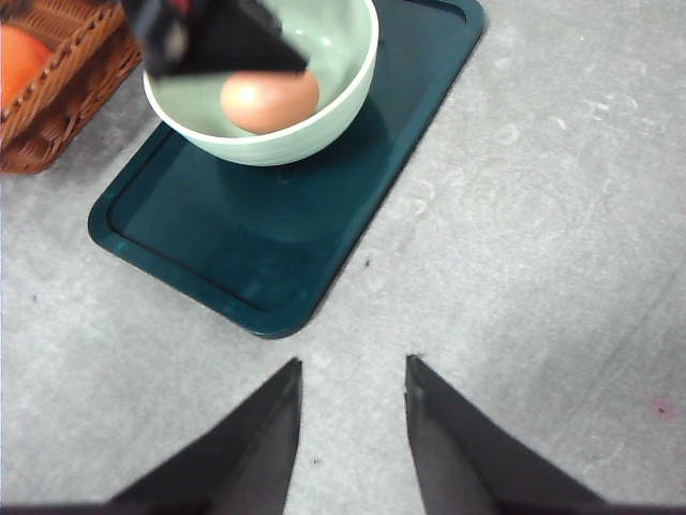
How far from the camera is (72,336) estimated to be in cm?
28.3

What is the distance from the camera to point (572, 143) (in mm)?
287

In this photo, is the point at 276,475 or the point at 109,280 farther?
the point at 109,280

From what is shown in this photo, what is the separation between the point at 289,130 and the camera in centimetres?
24.0

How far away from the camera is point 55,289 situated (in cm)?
29.7

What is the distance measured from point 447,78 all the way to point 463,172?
0.217 feet

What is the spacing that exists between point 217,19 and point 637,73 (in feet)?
0.82

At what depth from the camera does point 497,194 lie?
28.0 cm

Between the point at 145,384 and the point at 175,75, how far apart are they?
162 mm

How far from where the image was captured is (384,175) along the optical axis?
0.953 ft

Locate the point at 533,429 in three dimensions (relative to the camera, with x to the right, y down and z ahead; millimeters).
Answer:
(85, 82, 229)

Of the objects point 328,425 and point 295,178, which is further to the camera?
point 295,178

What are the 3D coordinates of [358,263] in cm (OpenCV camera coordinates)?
(0.4, 0.4, 27.6)

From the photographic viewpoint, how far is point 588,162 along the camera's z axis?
11.04 inches

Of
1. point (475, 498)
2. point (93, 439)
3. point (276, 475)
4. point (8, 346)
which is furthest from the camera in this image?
point (8, 346)

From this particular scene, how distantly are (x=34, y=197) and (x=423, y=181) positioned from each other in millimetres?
260

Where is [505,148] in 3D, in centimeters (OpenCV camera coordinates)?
(9.2, -6.5, 29.2)

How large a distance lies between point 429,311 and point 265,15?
0.17 metres

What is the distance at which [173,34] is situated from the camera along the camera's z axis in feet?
0.69

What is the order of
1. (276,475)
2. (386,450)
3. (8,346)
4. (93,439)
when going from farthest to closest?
(8,346) → (93,439) → (386,450) → (276,475)

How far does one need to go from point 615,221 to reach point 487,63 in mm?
132

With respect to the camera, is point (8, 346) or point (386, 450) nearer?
point (386, 450)

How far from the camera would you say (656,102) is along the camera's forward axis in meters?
0.29
